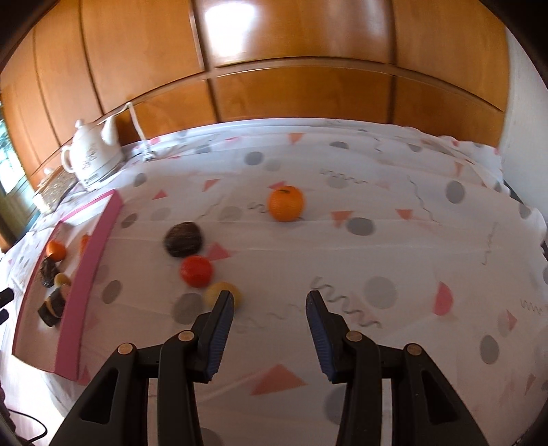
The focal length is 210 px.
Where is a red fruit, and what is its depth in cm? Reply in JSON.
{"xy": [197, 270], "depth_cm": 16.6}
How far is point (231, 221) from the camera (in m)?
0.23
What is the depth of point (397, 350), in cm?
6.7
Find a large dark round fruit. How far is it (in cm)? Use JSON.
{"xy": [183, 239], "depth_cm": 19.2}
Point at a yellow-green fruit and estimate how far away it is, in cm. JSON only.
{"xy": [210, 296], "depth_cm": 15.0}
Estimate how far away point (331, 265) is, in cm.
17.8
